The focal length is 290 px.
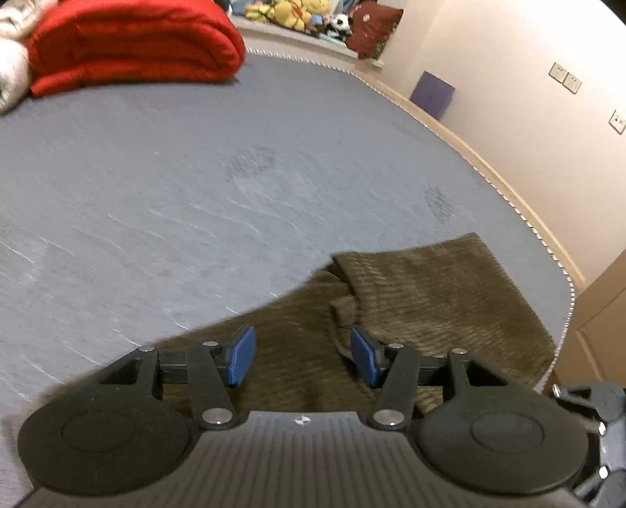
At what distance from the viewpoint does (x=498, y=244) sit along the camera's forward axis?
638 millimetres

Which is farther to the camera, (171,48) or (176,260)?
(171,48)

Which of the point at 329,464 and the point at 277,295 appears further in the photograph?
the point at 277,295

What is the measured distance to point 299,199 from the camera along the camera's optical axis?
1.420 feet

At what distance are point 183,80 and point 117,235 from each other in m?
0.594

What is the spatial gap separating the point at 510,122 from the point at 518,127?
0.054 meters

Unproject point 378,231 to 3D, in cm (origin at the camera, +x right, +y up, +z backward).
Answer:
(11.9, 5.9, -45.1)

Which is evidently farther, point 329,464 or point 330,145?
point 330,145

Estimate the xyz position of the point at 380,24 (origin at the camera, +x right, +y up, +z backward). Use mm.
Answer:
(436, 1384, -1185)

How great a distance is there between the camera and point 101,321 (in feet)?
0.703

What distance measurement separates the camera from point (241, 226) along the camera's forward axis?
13.90 inches

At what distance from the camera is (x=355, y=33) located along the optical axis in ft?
4.321

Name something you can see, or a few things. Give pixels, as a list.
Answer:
- red blanket (129, 43)

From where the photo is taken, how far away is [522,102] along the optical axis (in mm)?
1026

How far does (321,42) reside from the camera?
1204 millimetres

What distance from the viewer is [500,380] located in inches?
2.88

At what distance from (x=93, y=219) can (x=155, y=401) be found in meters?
0.310

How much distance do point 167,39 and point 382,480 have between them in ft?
2.609
